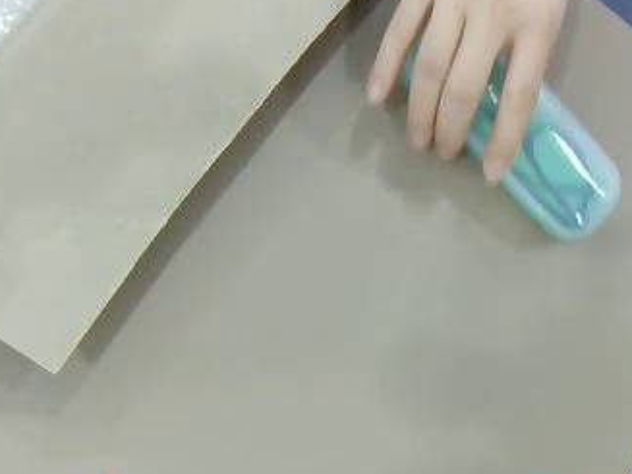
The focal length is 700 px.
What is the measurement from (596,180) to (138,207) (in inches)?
10.39

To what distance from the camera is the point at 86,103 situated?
338 millimetres

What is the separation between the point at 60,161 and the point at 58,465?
17.1cm

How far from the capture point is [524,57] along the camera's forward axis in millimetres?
355

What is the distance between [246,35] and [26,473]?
0.276 metres

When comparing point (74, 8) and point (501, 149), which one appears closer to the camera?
point (74, 8)

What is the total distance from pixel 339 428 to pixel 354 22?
0.836 feet

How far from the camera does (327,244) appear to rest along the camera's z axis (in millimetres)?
412

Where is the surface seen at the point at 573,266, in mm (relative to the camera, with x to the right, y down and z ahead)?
(164, 16, 429)

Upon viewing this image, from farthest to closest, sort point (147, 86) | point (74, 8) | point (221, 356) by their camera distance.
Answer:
point (221, 356)
point (147, 86)
point (74, 8)

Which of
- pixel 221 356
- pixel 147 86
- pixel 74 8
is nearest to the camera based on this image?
pixel 74 8

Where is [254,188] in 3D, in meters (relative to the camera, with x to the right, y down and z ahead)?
(-0.037, -0.029, 0.413)

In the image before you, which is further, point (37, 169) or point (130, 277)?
point (130, 277)

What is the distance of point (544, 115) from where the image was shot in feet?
1.312

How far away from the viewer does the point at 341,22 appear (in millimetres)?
441

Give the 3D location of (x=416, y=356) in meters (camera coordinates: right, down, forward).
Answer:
(0.059, 0.070, 0.405)

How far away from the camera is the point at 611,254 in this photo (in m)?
0.435

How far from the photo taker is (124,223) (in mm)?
358

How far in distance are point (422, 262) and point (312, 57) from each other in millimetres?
146

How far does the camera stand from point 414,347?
0.406 m

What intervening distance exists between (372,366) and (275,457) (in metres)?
0.077

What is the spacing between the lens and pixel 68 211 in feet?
1.120

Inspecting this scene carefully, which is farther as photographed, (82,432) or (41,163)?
(82,432)
